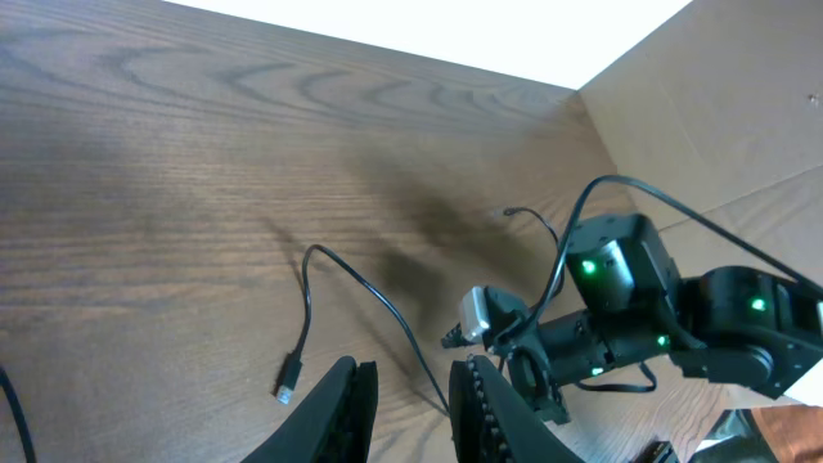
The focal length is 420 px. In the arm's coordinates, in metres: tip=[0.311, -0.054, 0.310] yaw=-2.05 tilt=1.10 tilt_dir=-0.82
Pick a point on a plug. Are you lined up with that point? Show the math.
Plug: pixel (289, 372)
Going straight down, the gripper lands at: (181, 448)
Error right in the image ~ 0.075 m
Error up in the image ~ 0.067 m
Image right, in the arm's axes = (cos(yaw), sin(yaw)) = (cos(-2.05), sin(-2.05)) = (-0.461, -0.887)
Image up, in the arm's axes = (-sin(yaw), cos(yaw)) = (0.887, -0.461)
Move = error right * image right + error up * image up = 0.075 * (-0.461, -0.887) + 0.067 * (0.887, -0.461) = (0.025, -0.097) m
New position = tip + move = (0.311, -0.054) + (0.025, -0.097) = (0.336, -0.151) m
Length of the move = sqrt(0.025**2 + (-0.097)**2) = 0.100 m
Lined up (within 0.02 m)? 0.100 >= 0.02, so no
